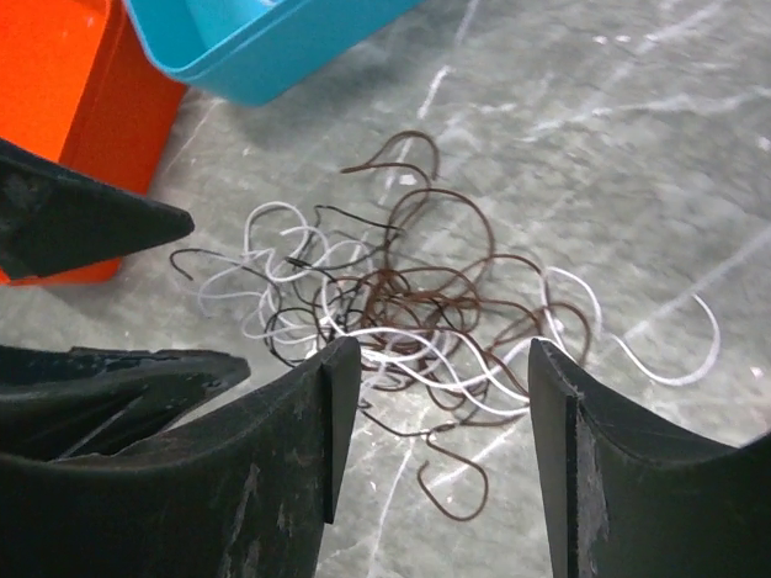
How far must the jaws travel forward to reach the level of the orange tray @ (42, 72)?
roughly 25.5 cm
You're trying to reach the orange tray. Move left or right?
left
